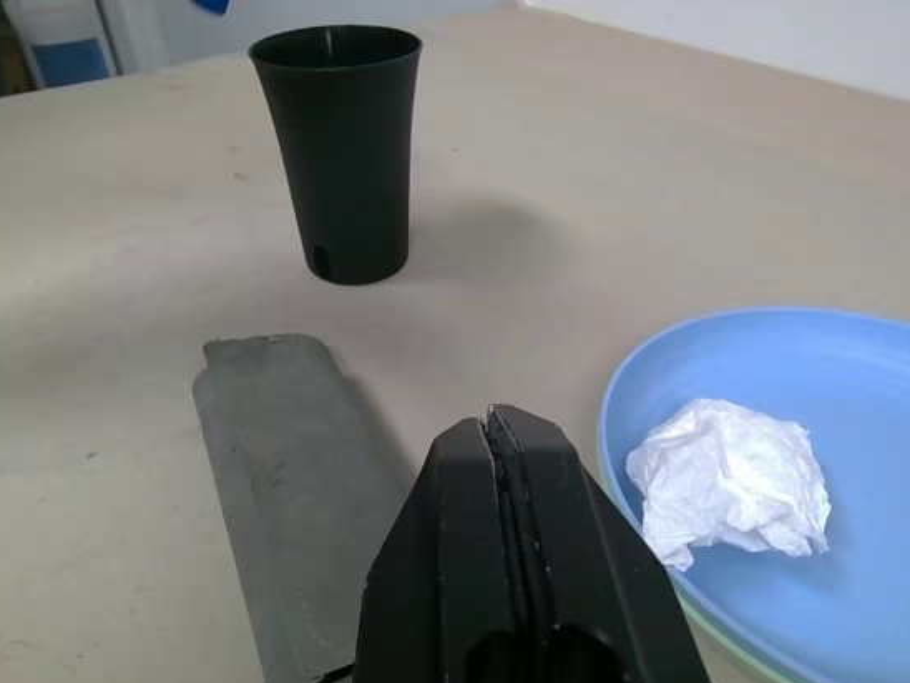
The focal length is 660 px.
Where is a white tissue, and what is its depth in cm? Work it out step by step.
Position in the image: (724, 472)
Edge pixels: (642, 490), (818, 469)
Span in pixels = √((818 - 642)² + (490 - 469)²) = 177 px
Actual span ≈ 5.7 cm
Depth = focal length × actual span / span in pixels = 660 × 5.7 / 177 = 21.3 cm
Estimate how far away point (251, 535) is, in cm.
21.5
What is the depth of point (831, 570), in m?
0.210
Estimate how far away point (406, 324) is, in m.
0.341
